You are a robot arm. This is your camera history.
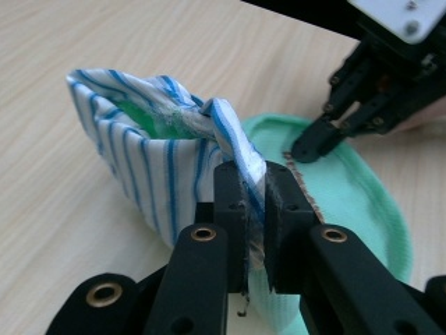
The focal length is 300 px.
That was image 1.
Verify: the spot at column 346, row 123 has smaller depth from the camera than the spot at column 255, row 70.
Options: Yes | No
Yes
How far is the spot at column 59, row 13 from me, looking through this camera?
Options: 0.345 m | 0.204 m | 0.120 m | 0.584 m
0.345 m
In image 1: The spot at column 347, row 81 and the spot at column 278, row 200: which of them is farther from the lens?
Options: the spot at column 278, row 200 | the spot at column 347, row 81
the spot at column 347, row 81
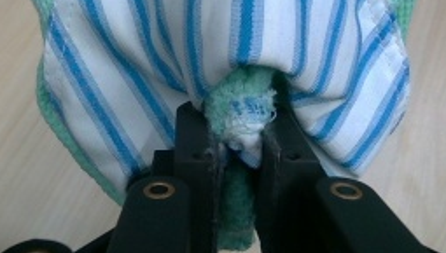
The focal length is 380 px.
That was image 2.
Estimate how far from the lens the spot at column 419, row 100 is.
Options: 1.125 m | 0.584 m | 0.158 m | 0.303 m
0.303 m
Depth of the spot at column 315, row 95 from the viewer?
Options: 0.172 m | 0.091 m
0.091 m
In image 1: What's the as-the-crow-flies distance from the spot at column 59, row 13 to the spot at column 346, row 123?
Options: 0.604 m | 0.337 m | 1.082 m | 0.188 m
0.337 m
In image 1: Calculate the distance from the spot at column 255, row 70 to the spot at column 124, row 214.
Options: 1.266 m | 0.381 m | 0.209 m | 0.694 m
0.209 m
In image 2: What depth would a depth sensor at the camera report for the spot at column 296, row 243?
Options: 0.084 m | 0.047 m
0.084 m
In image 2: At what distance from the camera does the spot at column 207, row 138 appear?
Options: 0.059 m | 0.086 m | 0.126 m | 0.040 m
0.086 m
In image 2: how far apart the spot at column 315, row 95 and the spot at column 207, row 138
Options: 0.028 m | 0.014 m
0.028 m
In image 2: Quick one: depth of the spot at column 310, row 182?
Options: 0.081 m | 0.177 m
0.081 m
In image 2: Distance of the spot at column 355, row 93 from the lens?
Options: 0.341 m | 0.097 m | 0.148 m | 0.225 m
0.097 m
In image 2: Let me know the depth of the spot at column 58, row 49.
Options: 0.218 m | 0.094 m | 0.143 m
0.094 m
